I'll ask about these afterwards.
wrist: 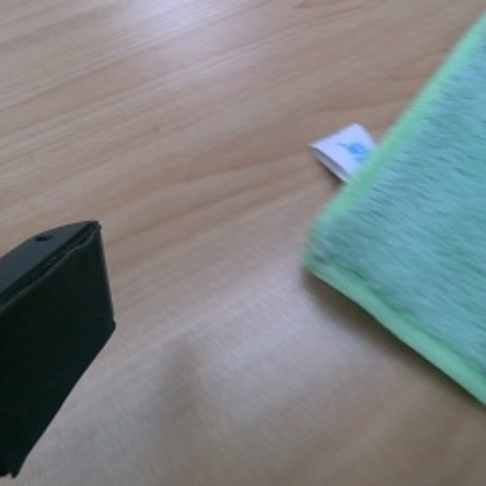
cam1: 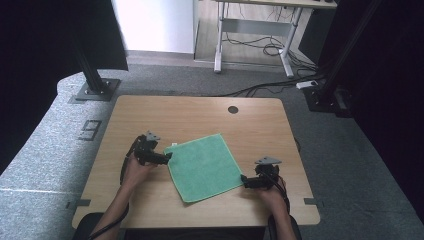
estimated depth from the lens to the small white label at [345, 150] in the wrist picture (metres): 0.157
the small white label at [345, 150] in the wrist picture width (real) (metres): 0.014
